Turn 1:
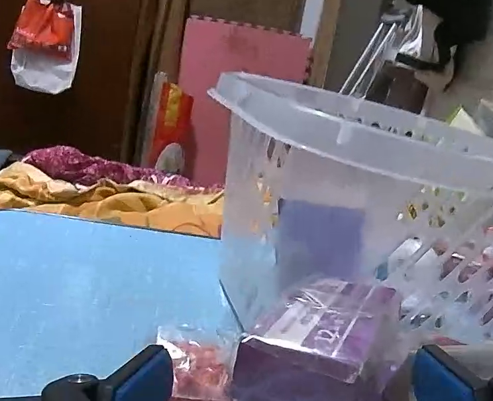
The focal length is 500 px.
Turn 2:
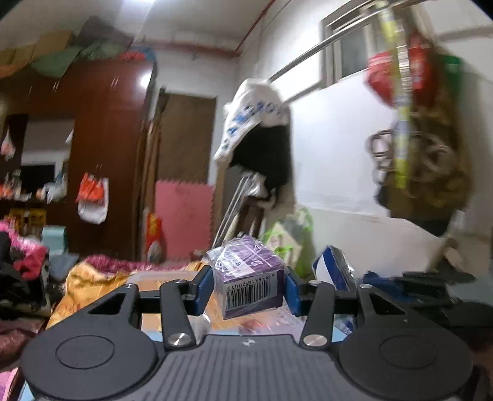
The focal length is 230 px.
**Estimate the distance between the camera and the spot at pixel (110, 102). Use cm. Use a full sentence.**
Along the camera's viewing axis, the spot at pixel (110, 102) is 187.2 centimeters out.

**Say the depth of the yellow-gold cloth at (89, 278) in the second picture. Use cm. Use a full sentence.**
The photo places the yellow-gold cloth at (89, 278) in the second picture at a depth of 93.9 centimeters.

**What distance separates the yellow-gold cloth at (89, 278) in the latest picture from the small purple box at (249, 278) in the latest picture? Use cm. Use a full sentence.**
The direct distance between the yellow-gold cloth at (89, 278) in the latest picture and the small purple box at (249, 278) in the latest picture works out to 116.2 centimeters.

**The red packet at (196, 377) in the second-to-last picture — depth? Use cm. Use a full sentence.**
Relative to the camera, the red packet at (196, 377) in the second-to-last picture sits at a depth of 17.7 centimeters.

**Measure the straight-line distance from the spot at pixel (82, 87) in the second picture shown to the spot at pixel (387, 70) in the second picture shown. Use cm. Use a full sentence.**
The real-world distance between the spot at pixel (82, 87) in the second picture shown and the spot at pixel (387, 70) in the second picture shown is approximately 269.0 centimeters.

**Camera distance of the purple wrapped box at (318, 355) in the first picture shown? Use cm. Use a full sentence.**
From where the picture was taken, the purple wrapped box at (318, 355) in the first picture shown is about 13.2 centimeters away.

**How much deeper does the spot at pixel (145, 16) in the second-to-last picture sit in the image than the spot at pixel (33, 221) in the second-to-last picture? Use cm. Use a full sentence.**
From the viewpoint, the spot at pixel (145, 16) in the second-to-last picture is farther than the spot at pixel (33, 221) in the second-to-last picture by approximately 195.5 centimeters.

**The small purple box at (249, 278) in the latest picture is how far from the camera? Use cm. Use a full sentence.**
The distance from the camera to the small purple box at (249, 278) in the latest picture comes out to 13.0 centimeters.

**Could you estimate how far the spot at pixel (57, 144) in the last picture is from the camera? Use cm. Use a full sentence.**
Seen from the camera, the spot at pixel (57, 144) in the last picture lies at a depth of 205.4 centimeters.

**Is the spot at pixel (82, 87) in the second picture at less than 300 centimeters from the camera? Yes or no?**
Yes.

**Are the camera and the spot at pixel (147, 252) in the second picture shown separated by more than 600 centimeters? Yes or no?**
No.

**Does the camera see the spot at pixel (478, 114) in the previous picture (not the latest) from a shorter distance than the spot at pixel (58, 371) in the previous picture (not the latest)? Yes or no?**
No.

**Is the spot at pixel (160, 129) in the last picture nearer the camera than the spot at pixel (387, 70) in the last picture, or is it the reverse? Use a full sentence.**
Weighing the spot at pixel (160, 129) in the last picture against the spot at pixel (387, 70) in the last picture for camera distance, the nearer is the spot at pixel (387, 70) in the last picture.

